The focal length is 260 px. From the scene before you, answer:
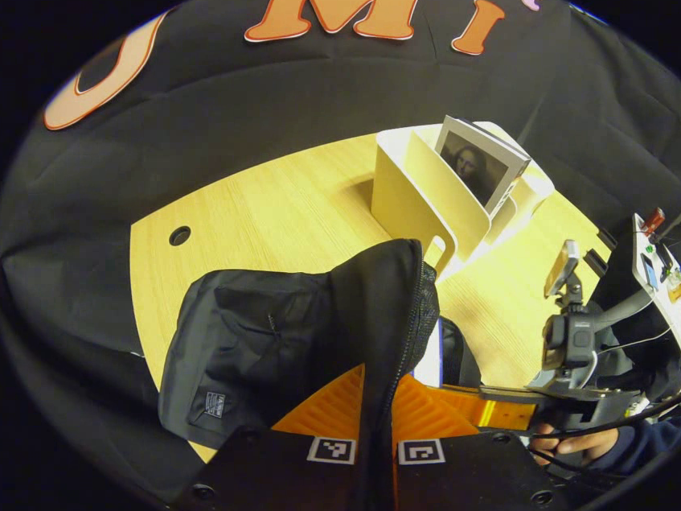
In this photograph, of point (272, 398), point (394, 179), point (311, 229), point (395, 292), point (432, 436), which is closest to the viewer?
point (432, 436)

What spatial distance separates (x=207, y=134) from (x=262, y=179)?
20.1 cm

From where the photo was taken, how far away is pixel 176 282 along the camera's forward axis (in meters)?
0.446

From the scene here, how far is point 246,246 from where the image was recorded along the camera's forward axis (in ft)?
1.612

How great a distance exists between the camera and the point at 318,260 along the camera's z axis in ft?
1.529

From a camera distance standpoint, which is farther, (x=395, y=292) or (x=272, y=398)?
(x=272, y=398)

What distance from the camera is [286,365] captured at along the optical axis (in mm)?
302

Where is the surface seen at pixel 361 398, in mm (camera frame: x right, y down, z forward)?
(7, 72, 98)

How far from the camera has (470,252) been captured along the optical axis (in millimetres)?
425

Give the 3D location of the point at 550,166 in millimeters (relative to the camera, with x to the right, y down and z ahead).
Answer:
(866, -459, 760)

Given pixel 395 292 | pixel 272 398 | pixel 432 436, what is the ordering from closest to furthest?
pixel 432 436, pixel 395 292, pixel 272 398

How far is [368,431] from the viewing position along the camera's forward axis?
0.075m

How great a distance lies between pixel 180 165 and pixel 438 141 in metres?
0.576

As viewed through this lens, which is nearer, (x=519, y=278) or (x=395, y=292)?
(x=395, y=292)

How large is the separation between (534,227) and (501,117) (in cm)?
49.6

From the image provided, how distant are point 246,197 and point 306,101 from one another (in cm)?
29.9

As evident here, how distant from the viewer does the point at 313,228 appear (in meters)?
0.512

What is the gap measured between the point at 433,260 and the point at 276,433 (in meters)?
0.397

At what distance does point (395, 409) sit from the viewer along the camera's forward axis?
88 mm

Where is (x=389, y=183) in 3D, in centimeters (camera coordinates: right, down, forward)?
(8.0, -13.8, 41.3)

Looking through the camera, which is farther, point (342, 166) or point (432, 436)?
point (342, 166)

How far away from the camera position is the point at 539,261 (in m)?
0.461

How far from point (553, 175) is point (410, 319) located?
1.181 meters
